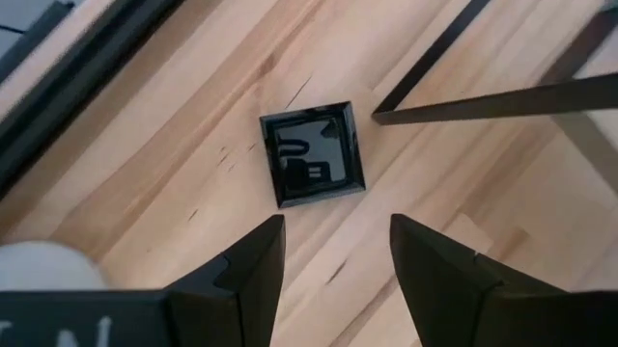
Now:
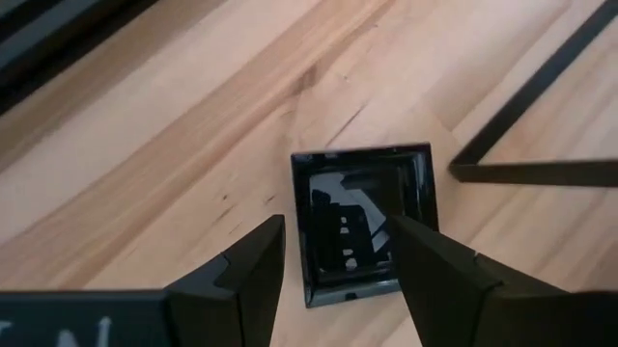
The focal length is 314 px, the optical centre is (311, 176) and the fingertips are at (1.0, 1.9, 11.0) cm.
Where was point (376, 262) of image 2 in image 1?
[321, 182]
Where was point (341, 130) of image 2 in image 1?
[295, 97]
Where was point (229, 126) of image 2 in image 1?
[220, 102]
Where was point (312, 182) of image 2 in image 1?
[277, 134]
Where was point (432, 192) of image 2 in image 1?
[355, 135]
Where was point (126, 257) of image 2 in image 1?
[166, 192]
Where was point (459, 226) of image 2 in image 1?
[379, 158]
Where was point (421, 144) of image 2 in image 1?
[345, 102]
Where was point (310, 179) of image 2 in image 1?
[275, 132]
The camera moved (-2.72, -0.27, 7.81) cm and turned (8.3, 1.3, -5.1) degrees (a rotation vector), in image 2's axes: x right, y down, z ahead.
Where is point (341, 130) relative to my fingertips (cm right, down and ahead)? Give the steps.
Same point in image 1: (295, 97)
Lens distortion: small
Without the rotation = (295, 97) rotated by (-8.3, -1.3, 5.1) degrees = (293, 142)
Parallax in x = 293 - 341 = -48 px
Pixels from centre = 293 - 311 = -18 px
Depth = (focal length * move right - pixels from centre * move ahead) / parallax = (314 * (-2.72) - (-18) * 7.81) / (-48) = (-854.08 - (-140.58)) / (-48) = -713.5 / (-48) = 14.9 cm
Right of the camera = (x - centre x) * depth / focal length = (341 - 311) * 14.9 / 314 = 1.4 cm
Down from the camera = (y - centre y) * depth / focal length = (130 - 176) * 14.9 / 314 = -2.2 cm
Offset = (right, down, depth) - fingertips = (1.4, -2.2, 14.9) - (1.0, 1.9, 11.0) = (0.4, -4.1, 3.9) cm
Would the fingertips close on that exact spot? no
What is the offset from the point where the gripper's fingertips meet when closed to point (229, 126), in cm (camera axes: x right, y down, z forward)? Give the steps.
Same point in image 1: (220, 102)
Lens distortion: small
Without the rotation = (220, 102) rotated by (-8.3, -1.3, 5.1) degrees = (219, 140)
Parallax in y = 140 - 126 = 14 px
Pixels from centre = 140 - 176 = -36 px
Depth = (focal length * move down - pixels from centre * move ahead) / parallax = (314 * (-0.27) - (-36) * 7.81) / 14 = (-84.78 - (-281.16)) / 14 = 196.38 / 14 = 14.0 cm
Right of the camera = (x - centre x) * depth / focal length = (229 - 311) * 14.0 / 314 = -3.7 cm
Down from the camera = (y - centre y) * depth / focal length = (126 - 176) * 14.0 / 314 = -2.2 cm
Offset = (right, down, depth) - fingertips = (-3.7, -2.2, 14.0) - (1.0, 1.9, 11.0) = (-4.7, -4.1, 3.0) cm
Would the fingertips close on that exact spot? no
